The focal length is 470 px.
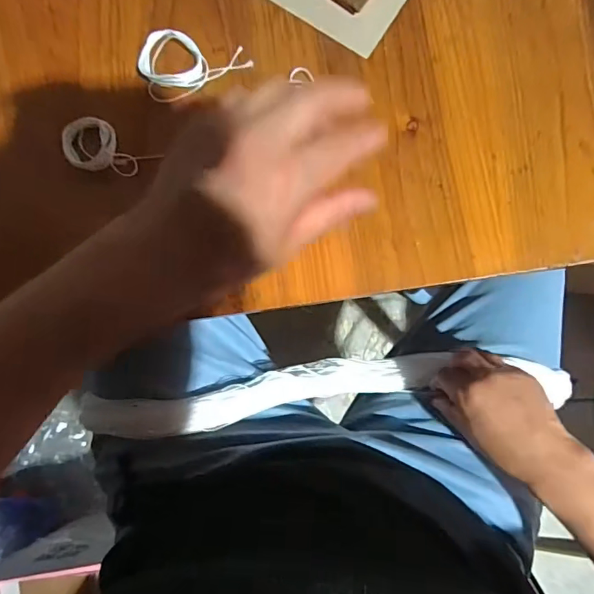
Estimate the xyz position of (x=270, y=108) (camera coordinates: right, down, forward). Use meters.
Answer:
(-0.012, -0.086, 0.215)

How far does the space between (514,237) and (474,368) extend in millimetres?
142

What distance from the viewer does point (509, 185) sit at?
31.5cm

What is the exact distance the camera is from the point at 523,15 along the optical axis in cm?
32.2

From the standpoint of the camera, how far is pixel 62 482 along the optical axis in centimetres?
106.2

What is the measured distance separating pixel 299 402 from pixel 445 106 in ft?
0.98

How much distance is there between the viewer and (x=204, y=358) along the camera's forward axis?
0.42 meters

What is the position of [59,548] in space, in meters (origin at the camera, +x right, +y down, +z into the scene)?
(-0.424, 0.449, 0.842)

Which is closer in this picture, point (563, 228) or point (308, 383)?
point (563, 228)

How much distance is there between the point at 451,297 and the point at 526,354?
0.319ft

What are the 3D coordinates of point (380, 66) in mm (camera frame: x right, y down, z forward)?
(58, -159, 326)

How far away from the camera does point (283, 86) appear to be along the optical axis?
220 millimetres

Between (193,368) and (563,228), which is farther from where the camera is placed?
(193,368)

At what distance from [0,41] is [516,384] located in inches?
18.65

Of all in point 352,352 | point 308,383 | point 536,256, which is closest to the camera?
point 536,256

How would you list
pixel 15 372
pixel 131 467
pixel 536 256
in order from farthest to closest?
pixel 131 467
pixel 536 256
pixel 15 372

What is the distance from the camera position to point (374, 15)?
12.72 inches

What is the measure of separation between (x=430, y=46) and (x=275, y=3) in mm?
112

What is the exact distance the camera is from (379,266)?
318 mm

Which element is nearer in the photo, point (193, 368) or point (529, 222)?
point (529, 222)

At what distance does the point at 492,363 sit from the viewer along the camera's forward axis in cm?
42.3

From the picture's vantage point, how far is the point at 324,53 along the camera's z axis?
329 millimetres

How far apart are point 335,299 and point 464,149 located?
5.27 inches
